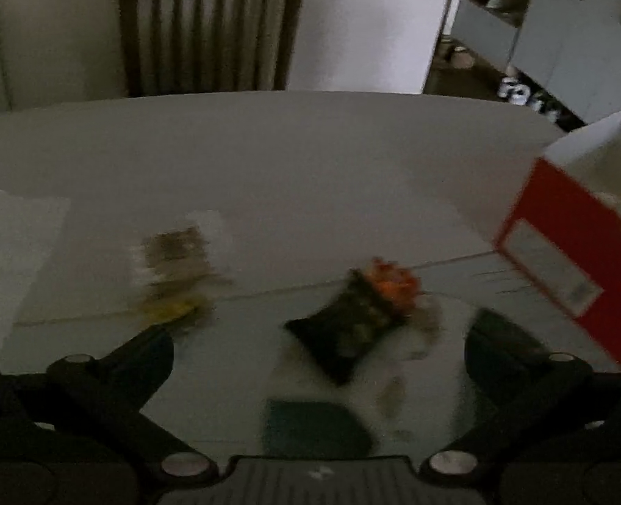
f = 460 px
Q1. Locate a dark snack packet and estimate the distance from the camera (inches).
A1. <349, 333>, 11.6 in

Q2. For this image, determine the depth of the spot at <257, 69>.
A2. 44.0 in

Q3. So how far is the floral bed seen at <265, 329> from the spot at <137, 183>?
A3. Can't see any floral bed

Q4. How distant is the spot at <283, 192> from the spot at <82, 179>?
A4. 7.6 in

